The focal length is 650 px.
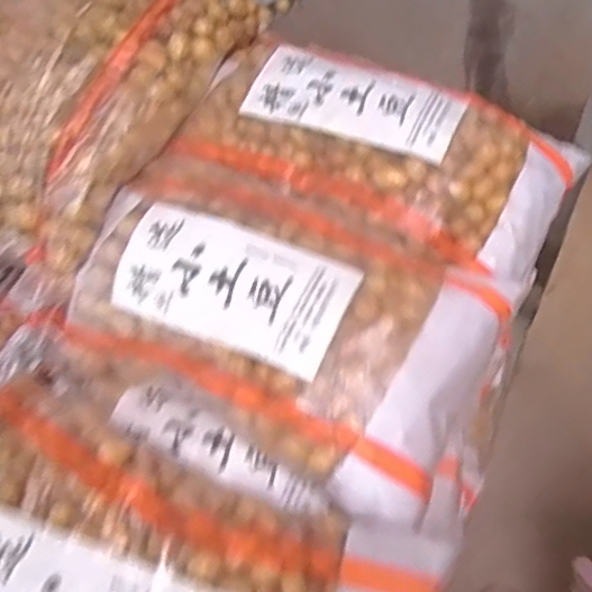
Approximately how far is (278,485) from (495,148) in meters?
0.499

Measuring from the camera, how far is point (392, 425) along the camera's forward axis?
67.0 cm

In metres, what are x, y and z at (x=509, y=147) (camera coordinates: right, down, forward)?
(0.285, -0.198, 0.835)

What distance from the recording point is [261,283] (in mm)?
736

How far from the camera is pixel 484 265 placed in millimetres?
798

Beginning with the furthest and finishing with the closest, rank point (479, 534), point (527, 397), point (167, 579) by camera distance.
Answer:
1. point (527, 397)
2. point (479, 534)
3. point (167, 579)

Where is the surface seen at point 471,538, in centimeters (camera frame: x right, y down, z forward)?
(32.5, 44.9, 118.2)

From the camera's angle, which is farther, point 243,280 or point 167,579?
point 243,280

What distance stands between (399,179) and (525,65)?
0.814 meters

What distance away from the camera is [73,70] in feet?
2.871

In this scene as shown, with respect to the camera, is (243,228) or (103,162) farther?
(103,162)

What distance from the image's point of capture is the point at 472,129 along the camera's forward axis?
0.827 meters

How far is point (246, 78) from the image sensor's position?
960 mm

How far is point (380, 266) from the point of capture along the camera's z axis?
0.747 meters

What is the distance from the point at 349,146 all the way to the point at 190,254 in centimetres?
25.0

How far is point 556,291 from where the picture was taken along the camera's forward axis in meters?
1.464

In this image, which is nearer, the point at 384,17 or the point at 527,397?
the point at 527,397

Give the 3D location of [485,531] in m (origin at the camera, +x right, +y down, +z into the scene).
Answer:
(0.356, 0.442, 1.194)

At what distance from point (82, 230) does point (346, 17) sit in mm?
975

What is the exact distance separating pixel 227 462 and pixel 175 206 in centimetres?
31.2

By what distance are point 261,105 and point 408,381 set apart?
17.35 inches

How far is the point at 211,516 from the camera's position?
64.4 cm

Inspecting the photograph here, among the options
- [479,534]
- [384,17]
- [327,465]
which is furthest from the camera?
[384,17]
